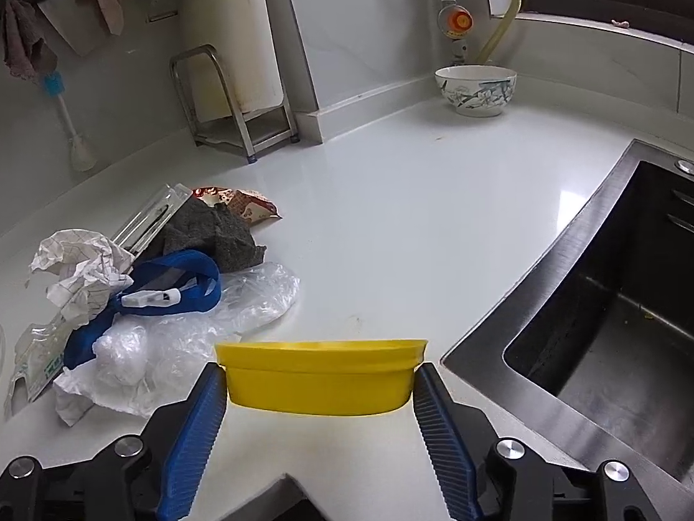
The yellow plastic dish @ (332,377) has a depth from the camera of 10.6 cm.
The blue strap @ (190,271) has a depth from the camera of 21.9 cm.
The plastic bag @ (149,364) has a depth from the camera of 19.7 cm.
The segment joining the plastic bag @ (149,364) and the blue strap @ (190,271) has a length of 6.0 cm.
Along its longest axis, the yellow plastic dish @ (332,377) measures 5.5 cm.
